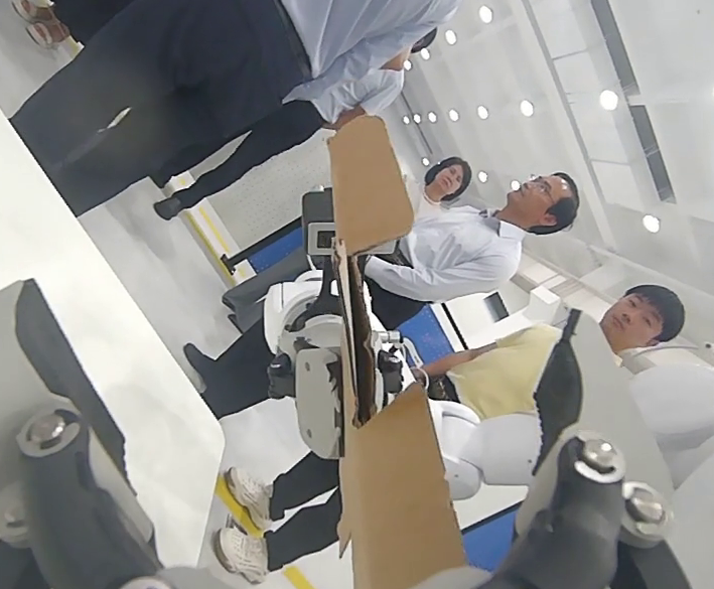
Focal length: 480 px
How far from the camera would you say point (664, 578) is?
Answer: 2.9 inches.
Camera distance of point (14, 388)?
Answer: 3.0 inches.
If you measured straight from point (199, 471) to point (427, 319) with a ruler, what would you get?
Answer: 111.8 inches.
What's the depth of point (199, 471) in this frame?
Answer: 24.9 inches.
Estimate the camera's range to point (91, 280).
Answer: 23.5 inches.
